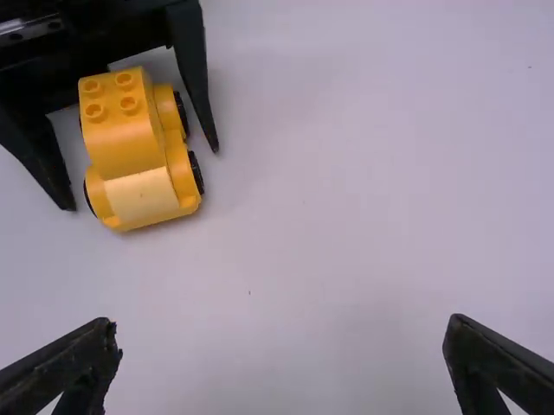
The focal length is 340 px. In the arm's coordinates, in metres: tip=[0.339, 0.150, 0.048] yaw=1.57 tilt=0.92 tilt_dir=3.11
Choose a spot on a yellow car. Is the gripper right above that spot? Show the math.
Yellow car: pixel (124, 151)
Where the gripper would land: (274, 355)
Offset right in the image ≈ -0.073 m
Offset up in the image ≈ 0.088 m
Image right, in the arm's axes = (cos(yaw), sin(yaw)) = (cos(1.57), sin(1.57)) = (0.001, 1.000)
Image up, in the arm's axes = (-sin(yaw), cos(yaw)) = (-1.000, 0.001)
Move = offset right · image right + offset up · image up = -0.073 · (0.001, 1.000) + 0.088 · (-1.000, 0.001) = (-0.088, -0.073) m
New position = tip + move = (0.339, 0.150) + (-0.088, -0.073) = (0.251, 0.077) m
Length of the move = √((-0.088)² + (-0.073)²) = 0.114 m
Lined up (within 0.02 m)? 0.114 ≥ 0.02, so no
